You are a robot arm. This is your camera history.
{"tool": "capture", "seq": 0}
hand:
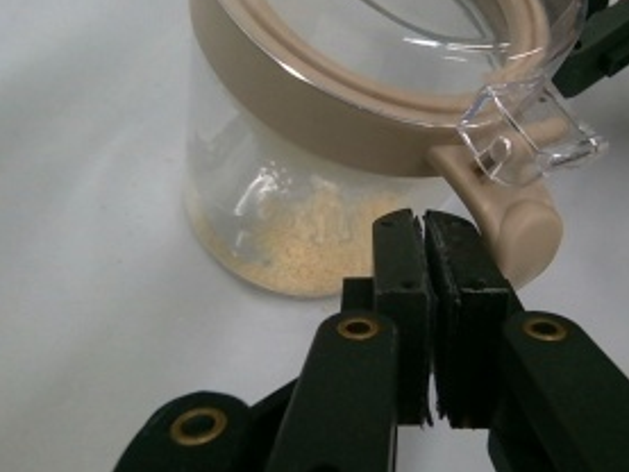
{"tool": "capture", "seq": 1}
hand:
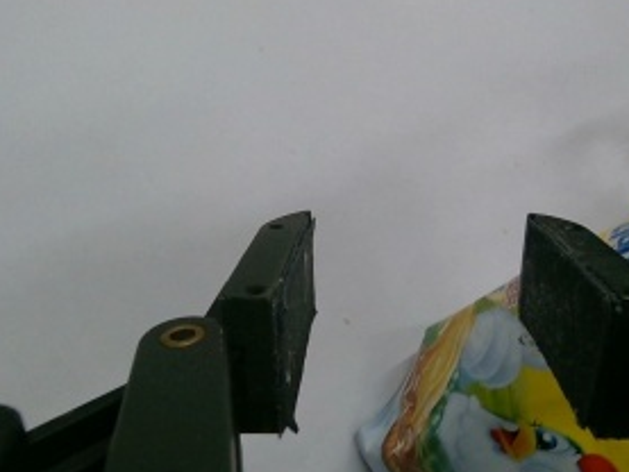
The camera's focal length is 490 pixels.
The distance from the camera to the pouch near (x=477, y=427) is 141 mm.
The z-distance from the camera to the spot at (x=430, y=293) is 244 mm.
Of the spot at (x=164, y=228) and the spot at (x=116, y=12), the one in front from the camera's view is the spot at (x=164, y=228).
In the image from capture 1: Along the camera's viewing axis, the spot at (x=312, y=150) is 268 mm out.
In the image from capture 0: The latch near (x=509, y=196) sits 89 mm from the camera.
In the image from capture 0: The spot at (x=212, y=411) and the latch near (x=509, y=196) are 63 mm apart.
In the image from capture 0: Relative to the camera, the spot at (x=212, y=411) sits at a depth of 61 mm.
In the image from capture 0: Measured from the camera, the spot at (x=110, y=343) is 146 mm away.
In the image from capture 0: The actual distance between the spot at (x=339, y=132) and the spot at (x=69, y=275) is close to 94 mm.
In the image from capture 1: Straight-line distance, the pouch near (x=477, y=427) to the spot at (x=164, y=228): 151 mm.
